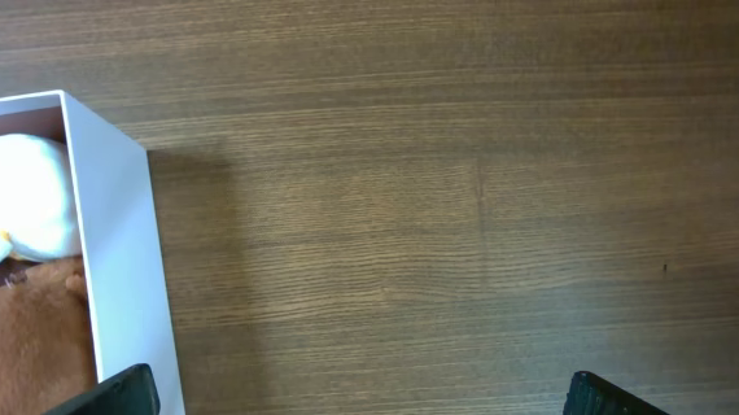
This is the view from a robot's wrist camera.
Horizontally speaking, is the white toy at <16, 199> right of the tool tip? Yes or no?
No.
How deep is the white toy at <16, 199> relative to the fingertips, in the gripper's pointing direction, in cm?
13.3 centimetres.
